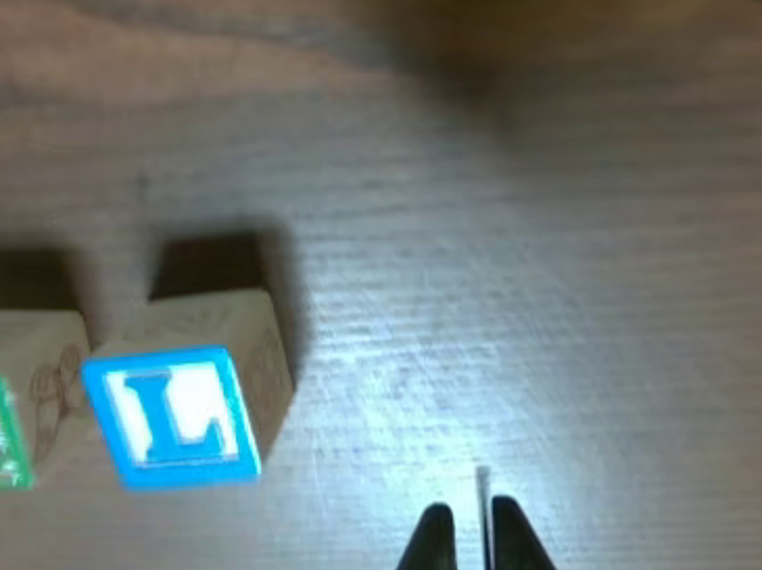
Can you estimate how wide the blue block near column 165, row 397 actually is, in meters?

Just about 0.029 m.

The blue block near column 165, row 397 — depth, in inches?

Maybe 5.1 in.

